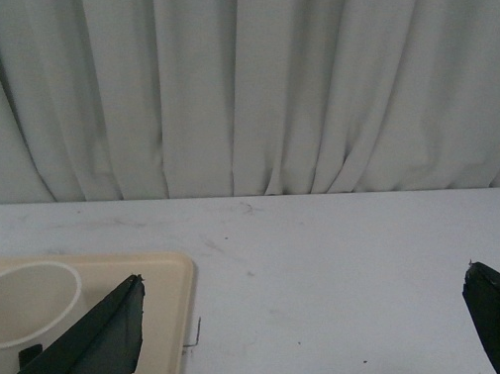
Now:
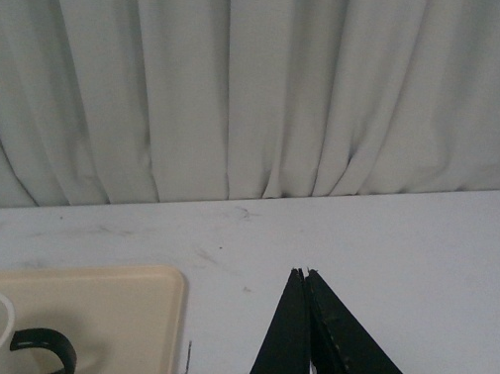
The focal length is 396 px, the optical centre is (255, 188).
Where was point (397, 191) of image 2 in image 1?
[390, 189]
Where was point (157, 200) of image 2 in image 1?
[167, 196]
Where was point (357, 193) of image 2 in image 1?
[353, 190]
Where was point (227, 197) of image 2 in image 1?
[232, 193]
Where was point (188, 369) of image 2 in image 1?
[198, 340]
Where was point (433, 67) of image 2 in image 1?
[419, 73]
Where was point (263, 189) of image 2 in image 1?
[266, 186]
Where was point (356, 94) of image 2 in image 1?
[350, 97]
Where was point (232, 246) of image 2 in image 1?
[236, 237]
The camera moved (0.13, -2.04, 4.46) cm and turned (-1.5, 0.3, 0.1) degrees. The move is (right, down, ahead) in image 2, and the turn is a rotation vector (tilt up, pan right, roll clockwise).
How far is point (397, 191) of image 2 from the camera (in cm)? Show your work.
Match in image 1: (390, 189)
Lens distortion: small
Corrected for the turn = (390, 189) rotated by (1.5, -0.3, -0.1) degrees = (388, 178)
Disparity in y = 178 − 191 = -13 px
Pixels from centre = 178 − 188 = -10 px
Depth = (focal length × move down − pixels from centre × move ahead) / disparity = (396 × (-2.04) − (-10) × 4.46) / (-13) = (-807.84 − (-44.6)) / (-13) = -763.24 / (-13) = 58.7 cm
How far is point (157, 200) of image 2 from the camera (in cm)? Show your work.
Match in image 1: (167, 196)
Lens distortion: small
Corrected for the turn = (167, 196) rotated by (1.5, -0.3, -0.1) degrees = (165, 186)
Disparity in y = 186 − 200 = -14 px
Pixels from centre = 186 − 188 = -2 px
Depth = (focal length × move down − pixels from centre × move ahead) / disparity = (396 × (-2.04) − (-2) × 4.46) / (-14) = (-807.84 − (-8.92)) / (-14) = -798.92 / (-14) = 57.1 cm
